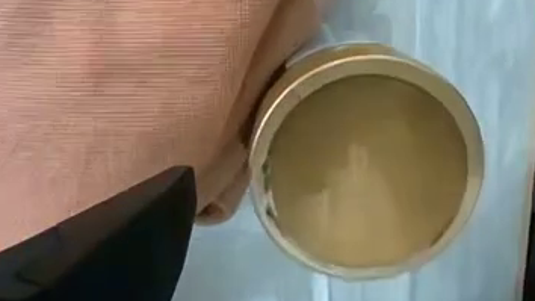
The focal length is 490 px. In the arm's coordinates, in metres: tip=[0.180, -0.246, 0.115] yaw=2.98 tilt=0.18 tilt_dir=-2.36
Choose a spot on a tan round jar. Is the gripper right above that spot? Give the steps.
Tan round jar: pixel (366, 161)
Spot straight below the gripper: (351, 155)
Offset right in the image ≈ 0.003 m
Offset up in the image ≈ -0.002 m
Image right, in the arm's axes = (cos(yaw), sin(yaw)) = (cos(2.98), sin(2.98)) = (-0.987, 0.161)
Image up, in the arm's axes = (-sin(yaw), cos(yaw)) = (-0.161, -0.987)
Move = offset right × image right + offset up × image up = 0.003 × (-0.987, 0.161) + (-0.002) × (-0.161, -0.987) = (-0.003, 0.002) m
Goal = tip + move = (0.180, -0.246) + (-0.003, 0.002) = (0.177, -0.244) m
Distance to move = √((-0.003)² + 0.002²) = 0.004 m
Lined up (within 0.02 m)? 0.004 < 0.02, so yes
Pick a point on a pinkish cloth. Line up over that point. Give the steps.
Pinkish cloth: pixel (67, 27)
Spot straight below the gripper: (351, 155)
Offset right in the image ≈ -0.076 m
Offset up in the image ≈ 0.034 m
Image right, in the arm's axes = (cos(yaw), sin(yaw)) = (cos(2.98), sin(2.98)) = (-0.987, 0.161)
Image up, in the arm's axes = (-sin(yaw), cos(yaw)) = (-0.161, -0.987)
Move = offset right × image right + offset up × image up = -0.076 × (-0.987, 0.161) + 0.034 × (-0.161, -0.987) = (0.070, -0.046) m
Goal = tip + move = (0.180, -0.246) + (0.070, -0.046) = (0.250, -0.292) m
Distance to move = √(0.070² + (-0.046)²) = 0.084 m
Lined up to begin with (within 0.02 m)? 0.084 ≥ 0.02, so no
